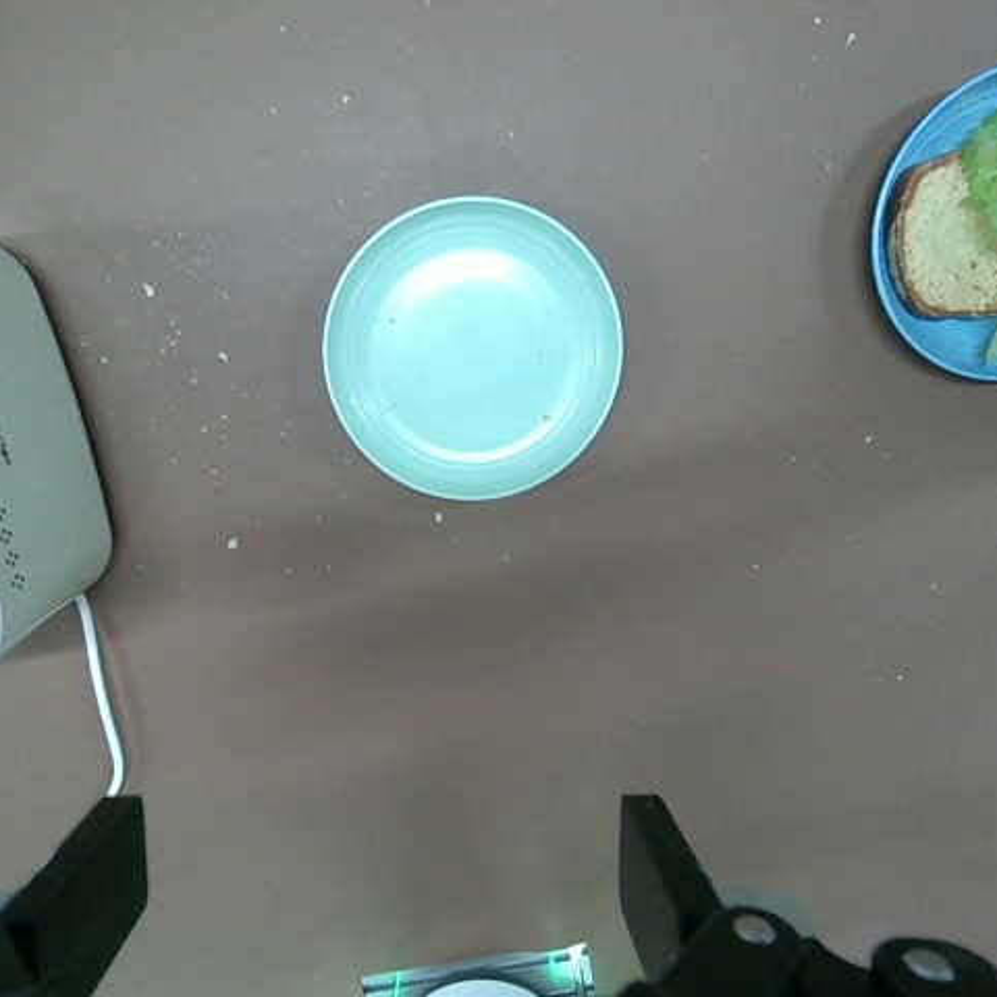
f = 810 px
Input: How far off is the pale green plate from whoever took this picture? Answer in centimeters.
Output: 55.0 centimetres
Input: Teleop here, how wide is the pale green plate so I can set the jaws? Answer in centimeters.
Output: 20.1 centimetres
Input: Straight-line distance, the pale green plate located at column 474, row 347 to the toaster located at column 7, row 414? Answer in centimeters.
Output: 29.2 centimetres
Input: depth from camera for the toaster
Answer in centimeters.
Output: 45.8 centimetres
